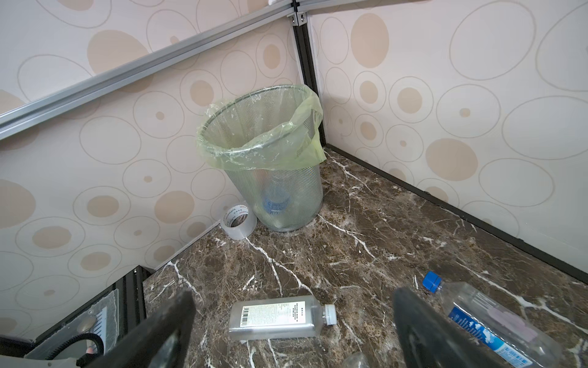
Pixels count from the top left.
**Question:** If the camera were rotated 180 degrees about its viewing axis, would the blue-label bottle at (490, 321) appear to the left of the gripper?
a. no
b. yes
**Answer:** b. yes

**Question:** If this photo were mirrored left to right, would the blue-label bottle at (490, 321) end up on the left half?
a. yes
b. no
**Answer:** a. yes

